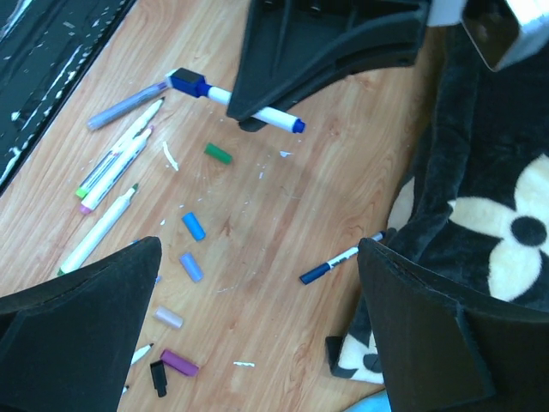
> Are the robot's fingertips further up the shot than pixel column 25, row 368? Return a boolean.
True.
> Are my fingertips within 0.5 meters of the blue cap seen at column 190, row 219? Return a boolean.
true
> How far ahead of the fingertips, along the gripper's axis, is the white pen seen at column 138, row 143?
187 millimeters along the approach axis.
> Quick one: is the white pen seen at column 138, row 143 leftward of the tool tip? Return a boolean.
true
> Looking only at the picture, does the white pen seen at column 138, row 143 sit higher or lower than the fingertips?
The white pen seen at column 138, row 143 is higher in the picture.
